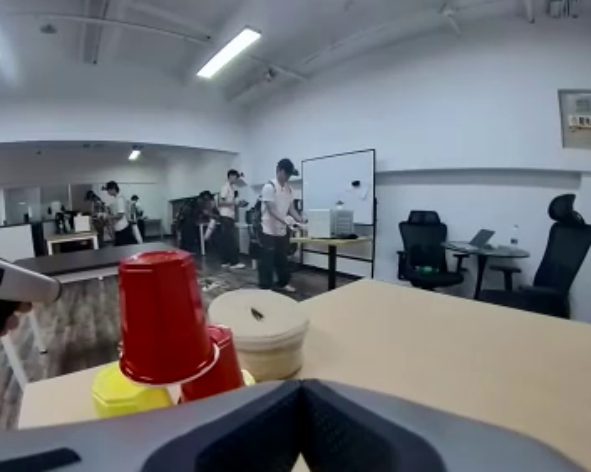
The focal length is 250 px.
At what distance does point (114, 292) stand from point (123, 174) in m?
2.71

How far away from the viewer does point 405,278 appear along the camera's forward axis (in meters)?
2.22

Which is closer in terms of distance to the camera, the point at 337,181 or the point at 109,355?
the point at 109,355

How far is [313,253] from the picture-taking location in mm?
3725

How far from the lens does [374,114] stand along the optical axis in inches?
114.78

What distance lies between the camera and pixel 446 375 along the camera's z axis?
13.23 inches

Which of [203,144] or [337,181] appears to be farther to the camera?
[203,144]

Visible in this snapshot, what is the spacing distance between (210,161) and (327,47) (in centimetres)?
362.5

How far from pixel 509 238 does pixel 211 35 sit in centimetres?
428.3

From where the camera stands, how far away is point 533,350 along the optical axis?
14.17 inches

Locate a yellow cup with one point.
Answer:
(124, 390)

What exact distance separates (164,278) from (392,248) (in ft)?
9.93

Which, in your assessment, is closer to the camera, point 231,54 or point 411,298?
point 411,298

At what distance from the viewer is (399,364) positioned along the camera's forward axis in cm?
38.4

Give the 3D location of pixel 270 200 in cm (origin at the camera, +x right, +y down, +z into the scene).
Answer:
(-26.3, -38.0, 263.9)

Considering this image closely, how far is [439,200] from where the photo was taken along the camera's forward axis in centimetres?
248.7

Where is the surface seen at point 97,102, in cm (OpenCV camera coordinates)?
(-294.9, -204.9, 306.0)

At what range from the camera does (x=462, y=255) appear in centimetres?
201.3
